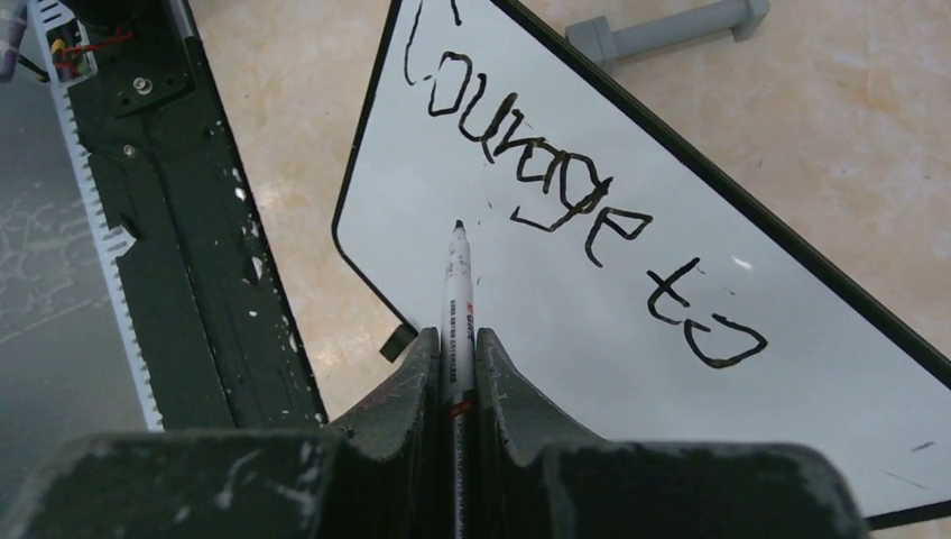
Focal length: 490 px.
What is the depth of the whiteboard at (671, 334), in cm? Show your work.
Actual size: about 29.1 cm
Edge pixels: (370, 87), (888, 512)
Size in the image = sqrt((888 - 370)^2 + (512 - 87)^2) = 670 px
Distance = focal length * actual size / size in the image = 490 * 29.1 / 670 = 21.3 cm
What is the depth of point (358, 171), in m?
0.291
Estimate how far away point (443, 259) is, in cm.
27.9
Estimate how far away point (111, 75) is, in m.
0.395
